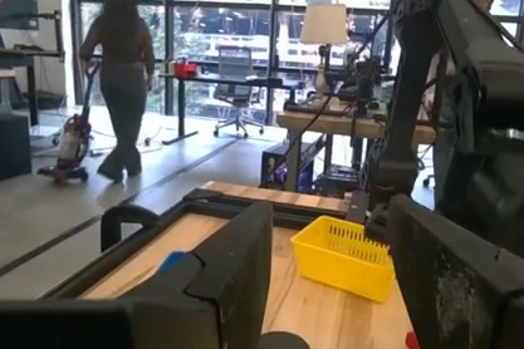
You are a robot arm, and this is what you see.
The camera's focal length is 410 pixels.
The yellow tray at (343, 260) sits 0.448 m from the gripper's fingertips.
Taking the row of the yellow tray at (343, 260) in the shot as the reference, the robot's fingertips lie above it.
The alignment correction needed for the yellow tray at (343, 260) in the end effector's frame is 0.048 m right and 0.271 m down.
